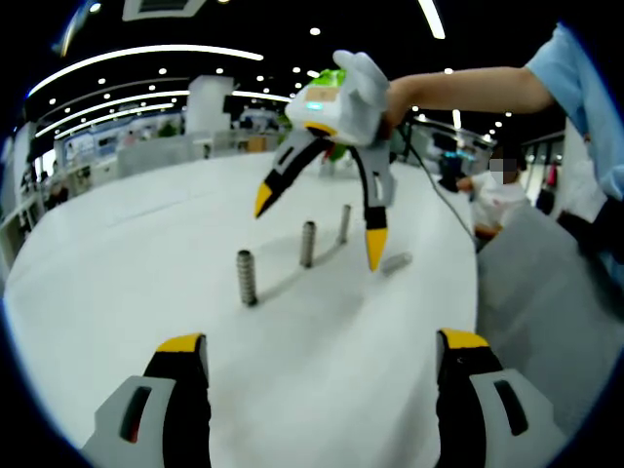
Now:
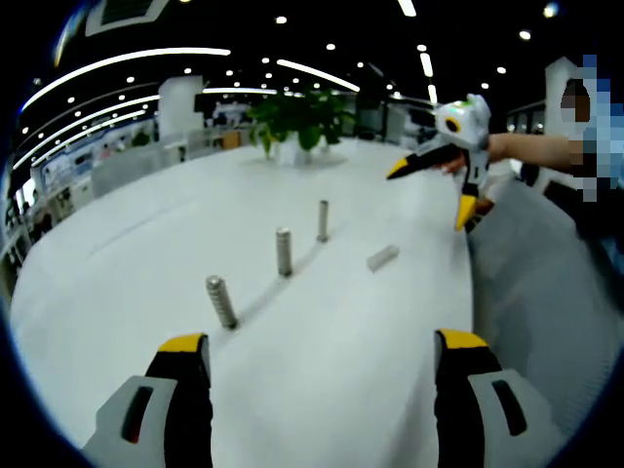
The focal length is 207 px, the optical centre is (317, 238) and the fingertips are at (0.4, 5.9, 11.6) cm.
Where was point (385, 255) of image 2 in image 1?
[400, 261]
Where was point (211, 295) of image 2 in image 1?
[238, 268]
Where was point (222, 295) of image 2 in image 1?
[250, 269]
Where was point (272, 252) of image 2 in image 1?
[295, 244]
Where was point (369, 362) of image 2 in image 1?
[376, 353]
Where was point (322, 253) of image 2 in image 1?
[340, 254]
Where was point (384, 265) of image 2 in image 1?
[398, 270]
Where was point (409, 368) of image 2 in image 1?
[412, 363]
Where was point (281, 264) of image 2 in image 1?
[303, 255]
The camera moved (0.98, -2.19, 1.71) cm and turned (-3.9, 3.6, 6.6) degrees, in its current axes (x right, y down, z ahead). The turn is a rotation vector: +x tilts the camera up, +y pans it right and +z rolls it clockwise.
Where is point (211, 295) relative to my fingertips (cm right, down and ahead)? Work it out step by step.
Match in image 1: (238, 268)
Lens distortion: too large to triangulate
Depth: about 14.0 cm
Right of the camera: about -8.2 cm
Down from the camera: about 4.4 cm
From the fingertips = (right, down, depth) - fingertips = (-8.2, 4.4, 14.0) - (0.4, 5.9, 11.6) = (-8.6, -1.5, 2.4) cm
Would the fingertips close on that exact spot? no
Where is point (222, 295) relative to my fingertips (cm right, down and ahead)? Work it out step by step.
Match in image 1: (250, 269)
Lens distortion: too large to triangulate
Depth: about 14.3 cm
Right of the camera: about -7.3 cm
Down from the camera: about 4.4 cm
From the fingertips = (right, down, depth) - fingertips = (-7.3, 4.4, 14.3) - (0.4, 5.9, 11.6) = (-7.7, -1.5, 2.7) cm
Would the fingertips close on that exact spot? no
